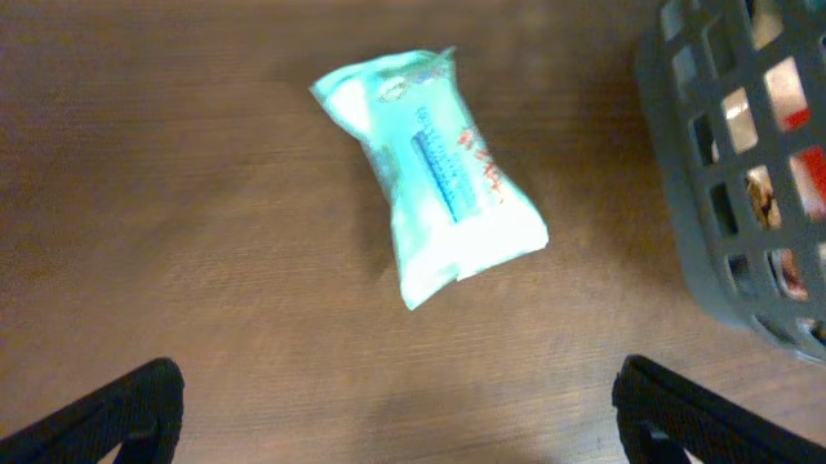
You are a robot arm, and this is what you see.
Suppose the image is cut down the middle and the two halves trade places. Would the part of the basket at (738, 134) then sit in the right-hand half?
Answer: No.
If a curtain were drawn across the photo starting from the left edge, would the basket at (738, 134) be hidden before the centre is?
Answer: No.
